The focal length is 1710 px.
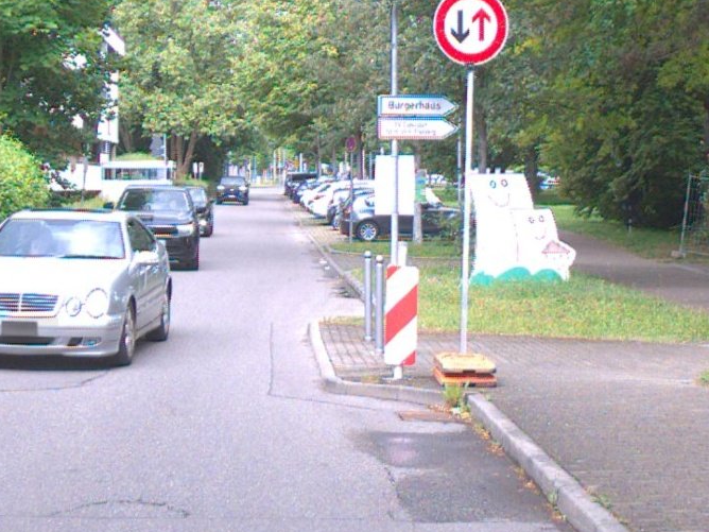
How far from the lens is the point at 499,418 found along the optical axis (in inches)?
443

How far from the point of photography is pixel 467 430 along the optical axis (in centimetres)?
1149

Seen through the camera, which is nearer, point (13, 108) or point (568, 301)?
point (568, 301)

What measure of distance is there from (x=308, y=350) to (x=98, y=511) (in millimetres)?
8807

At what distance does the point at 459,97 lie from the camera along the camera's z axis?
33.1 m

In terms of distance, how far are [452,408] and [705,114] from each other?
40.0 meters

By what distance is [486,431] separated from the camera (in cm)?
1136

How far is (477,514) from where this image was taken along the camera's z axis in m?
8.56

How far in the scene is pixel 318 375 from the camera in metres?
14.8

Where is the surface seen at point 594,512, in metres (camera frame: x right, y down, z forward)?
(1.13, 1.10, 8.14)

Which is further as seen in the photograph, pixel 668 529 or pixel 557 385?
pixel 557 385

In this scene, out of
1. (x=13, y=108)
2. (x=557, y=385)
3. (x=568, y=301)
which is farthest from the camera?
(x=13, y=108)

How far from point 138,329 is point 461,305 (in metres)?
8.13

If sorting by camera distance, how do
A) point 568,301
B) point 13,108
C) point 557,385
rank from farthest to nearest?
point 13,108 > point 568,301 > point 557,385

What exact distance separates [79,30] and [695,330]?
1860 cm

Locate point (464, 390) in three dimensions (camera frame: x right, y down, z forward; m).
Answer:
(0.81, 0.88, 12.76)

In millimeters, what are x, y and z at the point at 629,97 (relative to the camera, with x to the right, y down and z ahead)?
(7768, -4556, 48426)

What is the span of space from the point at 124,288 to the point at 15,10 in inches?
800

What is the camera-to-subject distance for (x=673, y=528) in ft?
24.7

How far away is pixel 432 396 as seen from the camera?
1292 cm

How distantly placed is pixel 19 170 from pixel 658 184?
3125 cm

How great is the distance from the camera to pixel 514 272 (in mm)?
27111

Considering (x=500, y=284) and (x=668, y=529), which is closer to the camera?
(x=668, y=529)
